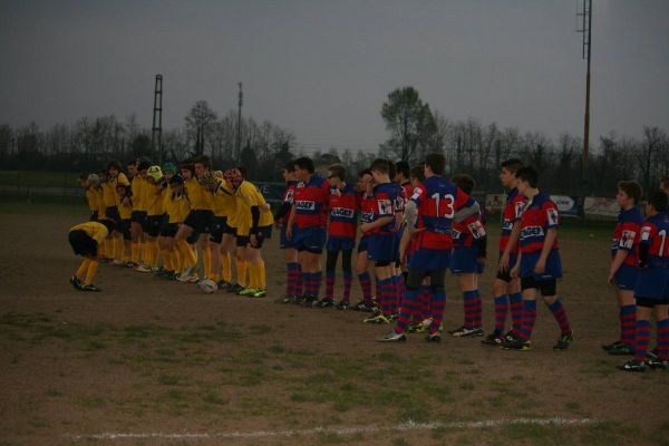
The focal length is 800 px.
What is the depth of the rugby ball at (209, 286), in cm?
1396.9
